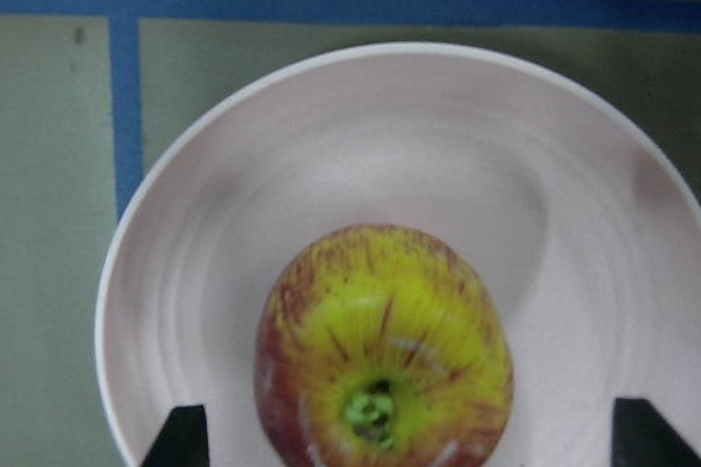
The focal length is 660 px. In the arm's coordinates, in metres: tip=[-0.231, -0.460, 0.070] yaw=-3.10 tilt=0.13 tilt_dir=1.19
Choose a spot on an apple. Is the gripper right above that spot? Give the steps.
Apple: at (385, 370)
Spot straight below the gripper: (403, 418)
Gap right in the image ≈ -0.004 m
Gap up in the image ≈ 0.012 m
Image right, in the arm's axes = (cos(yaw), sin(yaw)) = (cos(-3.10), sin(-3.10)) = (-0.999, -0.042)
Image up, in the arm's axes = (-sin(yaw), cos(yaw)) = (0.042, -0.999)
Move = gap right × image right + gap up × image up = -0.004 × (-0.999, -0.042) + 0.012 × (0.042, -0.999) = (0.005, -0.012) m
Goal = tip + move = (-0.231, -0.460) + (0.005, -0.012) = (-0.226, -0.472) m
Distance to move = √(0.005² + (-0.012)²) = 0.013 m
Lined up (within 0.02 m)? 0.013 < 0.02, so yes
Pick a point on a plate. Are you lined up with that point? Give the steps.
Plate: at (468, 144)
Spot straight below the gripper: (403, 418)
Gap right in the image ≈ 0.021 m
Gap up in the image ≈ 0.056 m
Image right, in the arm's axes = (cos(yaw), sin(yaw)) = (cos(-3.10), sin(-3.10)) = (-0.999, -0.042)
Image up, in the arm's axes = (-sin(yaw), cos(yaw)) = (0.042, -0.999)
Move = gap right × image right + gap up × image up = 0.021 × (-0.999, -0.042) + 0.056 × (0.042, -0.999) = (-0.019, -0.057) m
Goal = tip + move = (-0.231, -0.460) + (-0.019, -0.057) = (-0.250, -0.517) m
Distance to move = √((-0.019)² + (-0.057)²) = 0.060 m
Lined up (within 0.02 m)? 0.060 ≥ 0.02, so no
